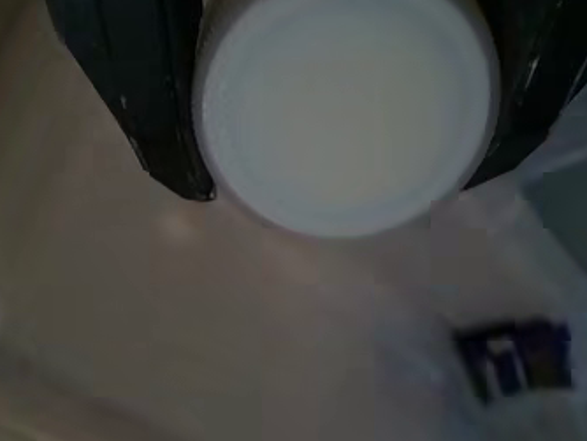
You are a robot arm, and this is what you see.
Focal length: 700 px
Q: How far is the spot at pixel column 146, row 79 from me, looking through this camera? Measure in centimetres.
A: 8.0 centimetres.
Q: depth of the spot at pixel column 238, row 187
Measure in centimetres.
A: 8.7 centimetres.
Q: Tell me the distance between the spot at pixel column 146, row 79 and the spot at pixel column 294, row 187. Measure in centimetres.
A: 2.2 centimetres.
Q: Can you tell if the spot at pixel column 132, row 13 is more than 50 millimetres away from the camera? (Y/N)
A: Y.
